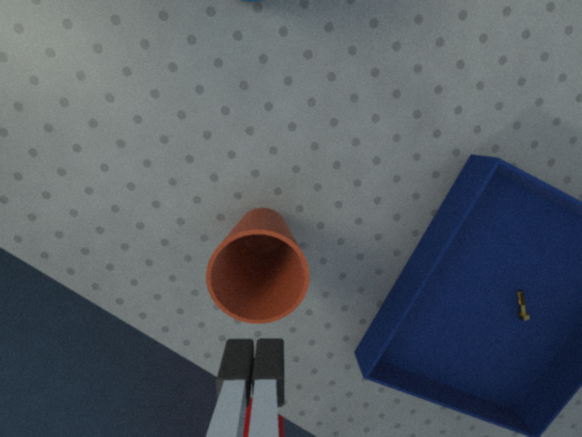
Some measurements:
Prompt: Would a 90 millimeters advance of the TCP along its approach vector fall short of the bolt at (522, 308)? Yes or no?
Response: yes

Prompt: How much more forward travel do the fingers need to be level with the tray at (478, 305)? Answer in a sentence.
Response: The remaining forward travel before the fingers are even with the tray at (478, 305) is 192 millimeters.

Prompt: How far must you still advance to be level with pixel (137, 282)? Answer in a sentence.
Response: Along the gripper's pointing direction, pixel (137, 282) lies ahead of the fingertips by 184 millimeters.

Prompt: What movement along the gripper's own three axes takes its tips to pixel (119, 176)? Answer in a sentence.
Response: Your fingertips get to pixel (119, 176) if you move the hand 135 millimeters left, 38 millimeters up and 184 millimeters forward.

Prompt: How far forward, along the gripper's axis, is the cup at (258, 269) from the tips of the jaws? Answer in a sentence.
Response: The forward distance from the fingertips along the approach axis to the cup at (258, 269) is 153 millimeters.

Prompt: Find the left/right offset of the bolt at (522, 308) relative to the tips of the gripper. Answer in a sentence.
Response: The TCP must translate sideways to align with the bolt at (522, 308), by 260 millimeters right.

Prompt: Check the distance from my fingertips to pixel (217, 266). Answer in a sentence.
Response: Measured from the fingertips, pixel (217, 266) is 110 millimeters away.

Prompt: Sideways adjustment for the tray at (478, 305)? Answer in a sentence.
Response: Relative to the jaws, the side-to-side position of the tray at (478, 305) is 217 millimeters right.

